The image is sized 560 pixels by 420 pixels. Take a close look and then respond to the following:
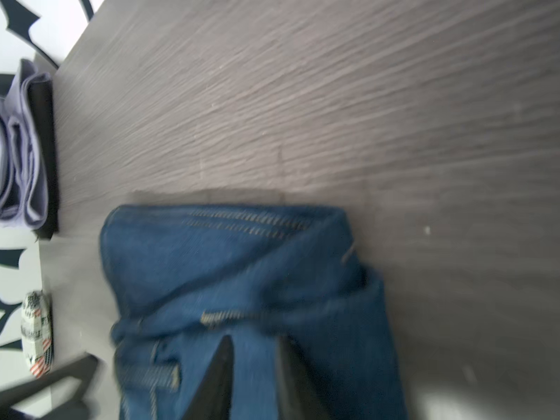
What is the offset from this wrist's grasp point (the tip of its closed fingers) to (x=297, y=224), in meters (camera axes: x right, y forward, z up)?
(0.018, 0.016, 0.045)

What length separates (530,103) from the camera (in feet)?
0.252

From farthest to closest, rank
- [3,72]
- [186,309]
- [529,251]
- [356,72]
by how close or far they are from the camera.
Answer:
[3,72]
[186,309]
[356,72]
[529,251]

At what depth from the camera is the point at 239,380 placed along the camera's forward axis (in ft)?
0.369

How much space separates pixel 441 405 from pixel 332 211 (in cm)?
7.6

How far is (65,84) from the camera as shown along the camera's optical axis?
1.007ft

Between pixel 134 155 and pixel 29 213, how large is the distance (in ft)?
0.852

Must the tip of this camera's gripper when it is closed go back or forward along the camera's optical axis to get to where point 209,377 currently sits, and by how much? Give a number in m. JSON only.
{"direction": "back", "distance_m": 0.025}

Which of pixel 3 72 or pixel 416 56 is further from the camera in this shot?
pixel 3 72

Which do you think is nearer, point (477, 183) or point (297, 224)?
point (477, 183)

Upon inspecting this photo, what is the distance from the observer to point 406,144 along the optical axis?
94 millimetres

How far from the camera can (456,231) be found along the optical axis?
87 mm

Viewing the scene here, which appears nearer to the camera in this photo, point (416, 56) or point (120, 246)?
point (416, 56)

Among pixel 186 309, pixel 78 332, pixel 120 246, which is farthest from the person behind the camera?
pixel 78 332

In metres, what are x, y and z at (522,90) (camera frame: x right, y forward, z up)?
(0.071, 0.078, 0.033)

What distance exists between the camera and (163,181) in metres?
0.182

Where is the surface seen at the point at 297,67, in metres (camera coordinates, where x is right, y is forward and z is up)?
(0.008, 0.116, 0.065)

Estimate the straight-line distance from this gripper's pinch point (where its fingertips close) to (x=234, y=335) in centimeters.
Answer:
2.7

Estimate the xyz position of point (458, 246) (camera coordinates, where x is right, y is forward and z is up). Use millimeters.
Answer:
(60, 86, -12)

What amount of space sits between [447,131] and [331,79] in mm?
50

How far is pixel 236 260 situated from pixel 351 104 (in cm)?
8.8

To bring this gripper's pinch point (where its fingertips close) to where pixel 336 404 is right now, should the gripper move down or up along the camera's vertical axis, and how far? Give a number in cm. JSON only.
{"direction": "down", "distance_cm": 1.8}

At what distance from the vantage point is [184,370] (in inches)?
5.49

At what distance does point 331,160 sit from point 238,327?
8.8 centimetres

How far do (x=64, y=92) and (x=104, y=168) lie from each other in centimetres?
17.9

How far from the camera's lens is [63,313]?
1.192 ft

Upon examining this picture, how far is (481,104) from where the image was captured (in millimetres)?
82
